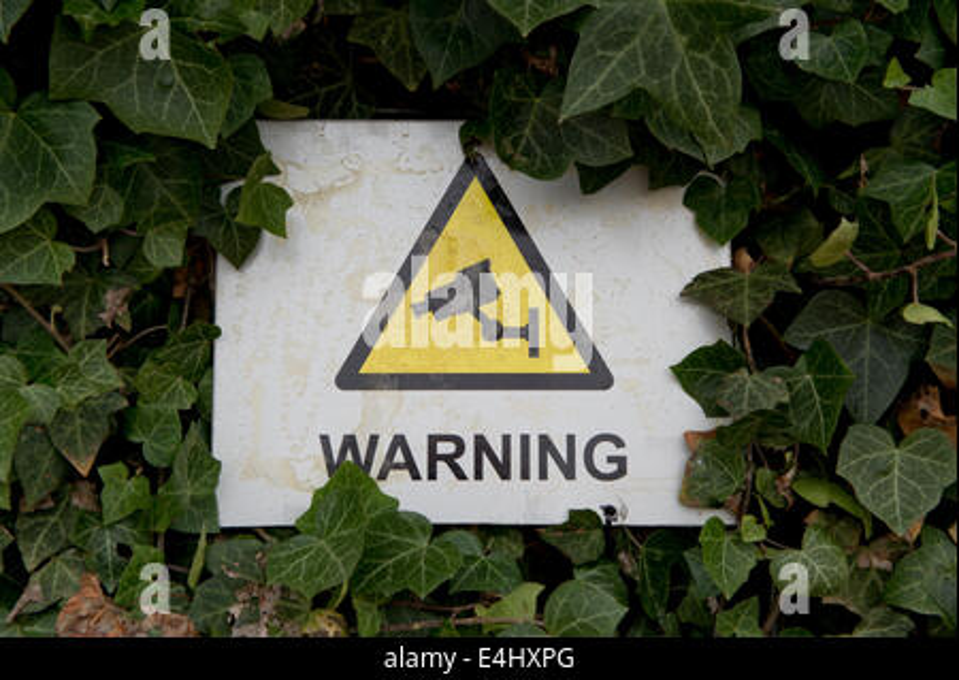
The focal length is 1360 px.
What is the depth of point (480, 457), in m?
0.780
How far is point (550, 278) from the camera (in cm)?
78.9
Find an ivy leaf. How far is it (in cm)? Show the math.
Location: (143, 82)
Edges: (50, 54), (226, 105)
Apparent size = √((226 - 50)² + (105 - 54)²) = 183 px
Actual size ≈ 10.0 cm
Distance from the camera = focal length · actual size / apparent size = 1360 · 10.0 / 183 = 74.3 cm
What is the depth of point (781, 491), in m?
0.783
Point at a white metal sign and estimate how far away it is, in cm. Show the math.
Location: (457, 335)
Edges: (218, 314), (712, 340)
Apparent size = √((712 - 218)² + (340 - 314)²) = 495 px
Actual size ≈ 28.5 cm
Distance from the camera = focal length · actual size / apparent size = 1360 · 28.5 / 495 = 78.3 cm
